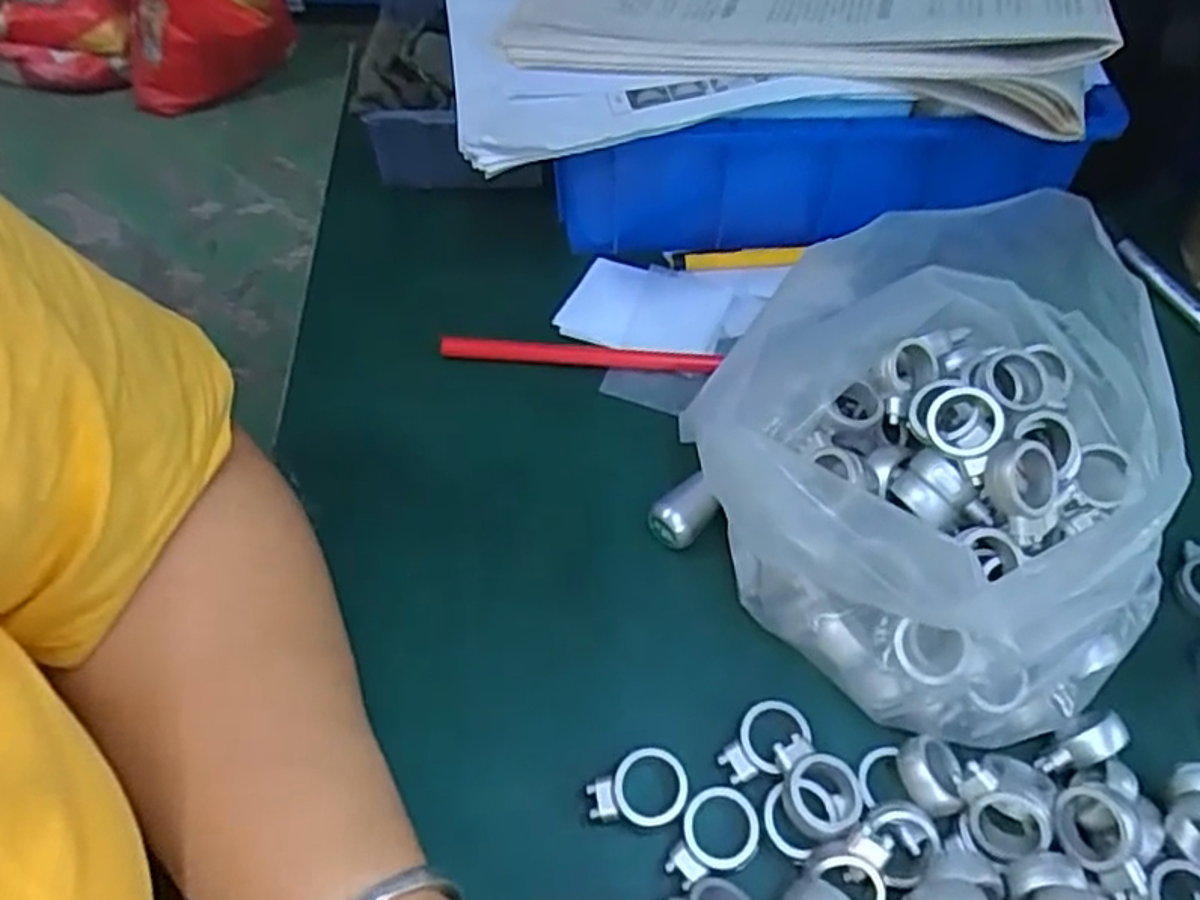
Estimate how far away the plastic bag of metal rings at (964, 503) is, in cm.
32.8
